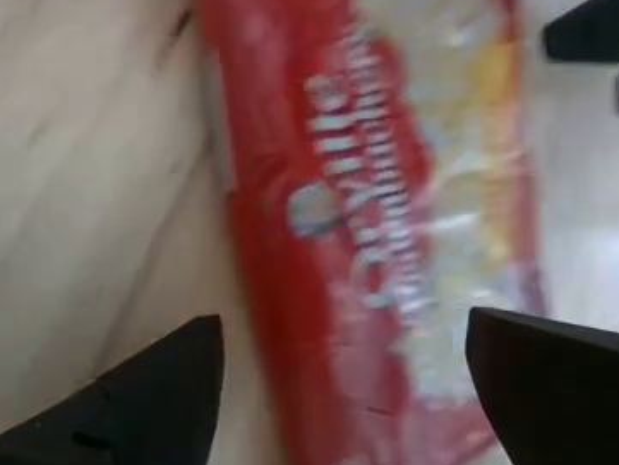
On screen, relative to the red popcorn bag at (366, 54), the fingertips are lower.
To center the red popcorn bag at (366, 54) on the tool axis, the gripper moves 0.3cm right and 5.3cm up.
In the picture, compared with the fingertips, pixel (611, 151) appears higher.
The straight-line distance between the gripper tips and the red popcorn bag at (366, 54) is 5.4cm.
